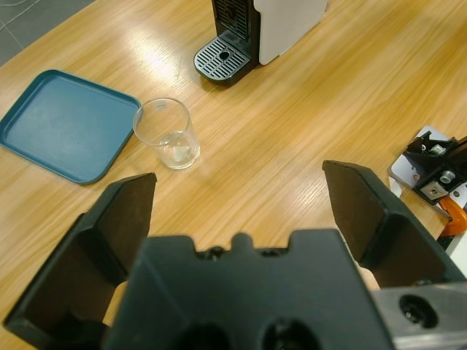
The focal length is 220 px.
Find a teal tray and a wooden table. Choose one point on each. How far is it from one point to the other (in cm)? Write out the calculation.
Teal tray: pixel (59, 123), depth ≈ 37.4 cm
Wooden table: pixel (306, 123), depth ≈ 36.0 cm
Gap across the image ≈ 42.6 cm
Depth gap = 37.4 − 36.0 = 1.4 cm
Total distance = √(gap across the image² + depth gap²) = √(42.6² + 1.4²) = 42.6 cm
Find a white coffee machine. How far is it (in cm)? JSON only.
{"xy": [287, 22], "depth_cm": 35.0}
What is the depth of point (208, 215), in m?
0.320
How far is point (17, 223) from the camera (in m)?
0.325
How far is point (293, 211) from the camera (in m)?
0.318
